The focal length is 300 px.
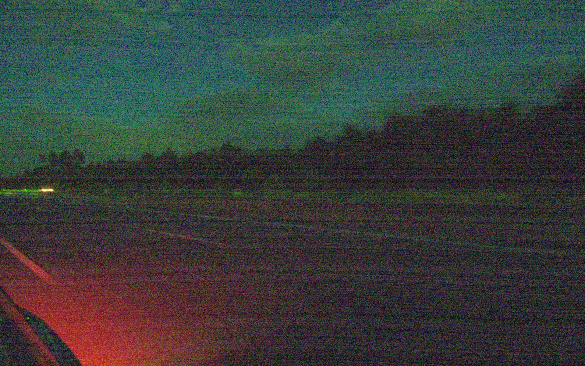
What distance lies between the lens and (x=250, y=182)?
54.3m

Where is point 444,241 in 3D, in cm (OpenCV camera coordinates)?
(392, 143, 759)

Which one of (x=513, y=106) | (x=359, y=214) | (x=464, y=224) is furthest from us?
(x=513, y=106)

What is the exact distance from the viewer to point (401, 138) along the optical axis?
47172 mm

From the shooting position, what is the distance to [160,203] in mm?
20292

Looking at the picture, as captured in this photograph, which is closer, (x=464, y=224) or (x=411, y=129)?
(x=464, y=224)

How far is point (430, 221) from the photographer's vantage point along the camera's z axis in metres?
9.08

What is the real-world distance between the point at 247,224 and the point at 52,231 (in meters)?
6.87

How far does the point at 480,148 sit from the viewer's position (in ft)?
136

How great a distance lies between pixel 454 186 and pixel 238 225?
32.0 metres

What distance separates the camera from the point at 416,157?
1647 inches

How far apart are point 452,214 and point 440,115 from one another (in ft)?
136

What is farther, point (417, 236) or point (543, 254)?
point (417, 236)

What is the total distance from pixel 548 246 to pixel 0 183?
10714 centimetres

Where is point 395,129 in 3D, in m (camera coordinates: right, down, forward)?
(17.43, -8.30, 49.09)

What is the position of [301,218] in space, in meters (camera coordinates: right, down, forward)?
(0.55, 1.43, 12.12)

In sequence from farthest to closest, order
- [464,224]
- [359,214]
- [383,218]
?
[359,214]
[383,218]
[464,224]

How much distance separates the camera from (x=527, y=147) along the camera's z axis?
114 feet

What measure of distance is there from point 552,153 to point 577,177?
2.87 m

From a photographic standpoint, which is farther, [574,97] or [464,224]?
[574,97]

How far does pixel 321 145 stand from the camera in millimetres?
68340

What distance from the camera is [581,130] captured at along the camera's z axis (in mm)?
34190

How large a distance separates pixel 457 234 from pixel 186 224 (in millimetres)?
9365
